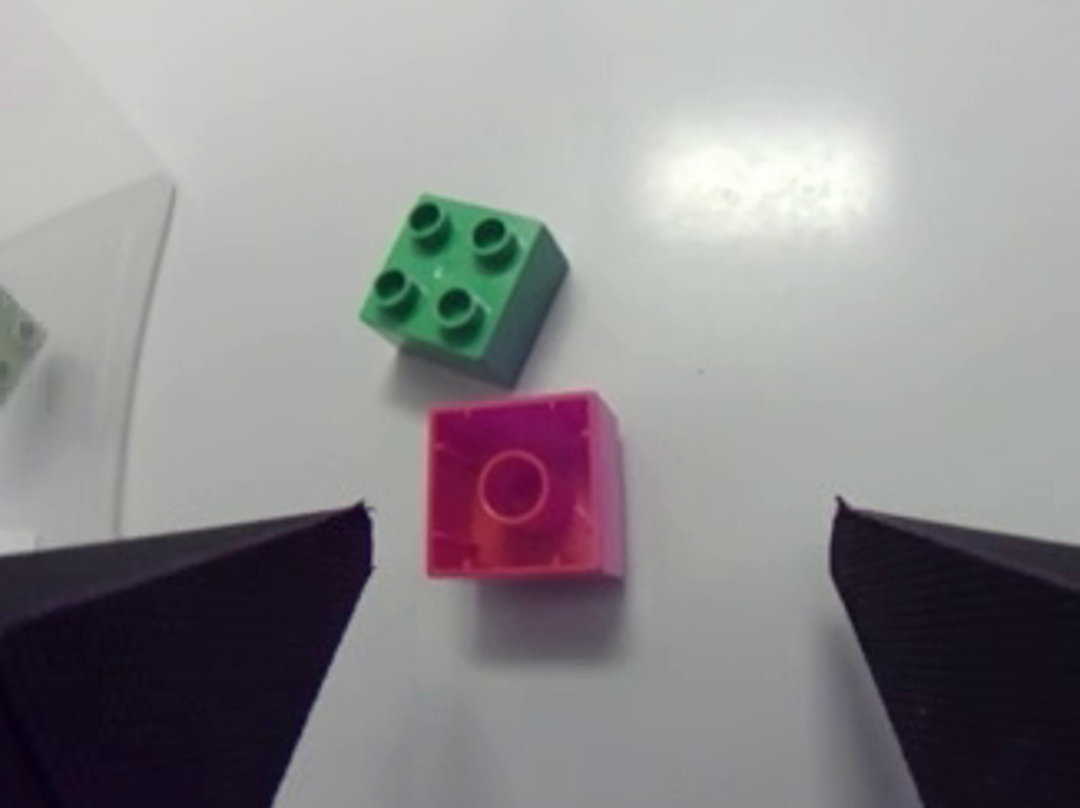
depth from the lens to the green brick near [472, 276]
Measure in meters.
0.149
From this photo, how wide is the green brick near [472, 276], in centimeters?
3.6
